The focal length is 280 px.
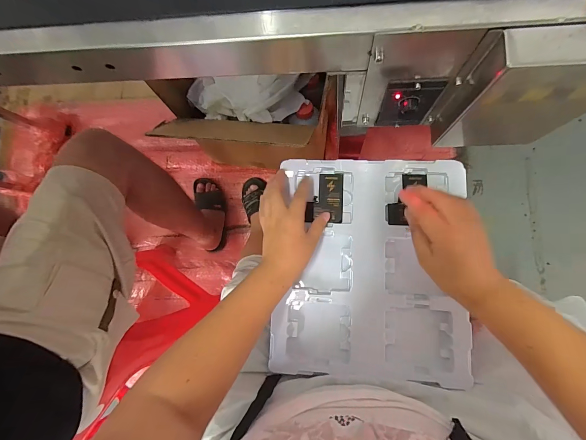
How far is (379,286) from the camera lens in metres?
0.41

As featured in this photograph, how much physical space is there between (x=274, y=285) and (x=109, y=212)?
34.9 centimetres

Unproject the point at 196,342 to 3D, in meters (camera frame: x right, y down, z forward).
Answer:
(-0.094, 0.121, 0.287)

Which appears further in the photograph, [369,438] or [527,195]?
[527,195]

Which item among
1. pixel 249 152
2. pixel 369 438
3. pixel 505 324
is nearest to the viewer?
pixel 369 438

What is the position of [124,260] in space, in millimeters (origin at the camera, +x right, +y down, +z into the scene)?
(-293, 71, 510)

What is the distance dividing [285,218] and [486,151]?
0.89 meters

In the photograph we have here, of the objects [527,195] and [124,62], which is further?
[527,195]

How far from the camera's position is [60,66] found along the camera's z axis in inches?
20.58

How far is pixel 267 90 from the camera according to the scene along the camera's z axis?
2.207ft

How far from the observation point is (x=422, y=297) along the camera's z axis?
404 mm

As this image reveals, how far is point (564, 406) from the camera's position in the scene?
0.24 m

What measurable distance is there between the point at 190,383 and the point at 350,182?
326mm

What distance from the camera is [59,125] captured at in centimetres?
102.8

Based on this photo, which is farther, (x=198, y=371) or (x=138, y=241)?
(x=138, y=241)

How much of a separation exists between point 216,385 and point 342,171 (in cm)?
32.3

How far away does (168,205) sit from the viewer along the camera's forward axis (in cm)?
73.7

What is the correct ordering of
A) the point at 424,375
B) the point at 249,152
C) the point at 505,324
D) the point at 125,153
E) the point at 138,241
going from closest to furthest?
the point at 505,324
the point at 424,375
the point at 125,153
the point at 249,152
the point at 138,241

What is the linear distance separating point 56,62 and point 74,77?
0.108 feet

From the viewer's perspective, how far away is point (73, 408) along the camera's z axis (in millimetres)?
413

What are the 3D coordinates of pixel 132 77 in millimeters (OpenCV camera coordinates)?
(-336, -300, 603)

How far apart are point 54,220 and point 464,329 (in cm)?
62.5

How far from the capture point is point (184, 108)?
2.421 ft
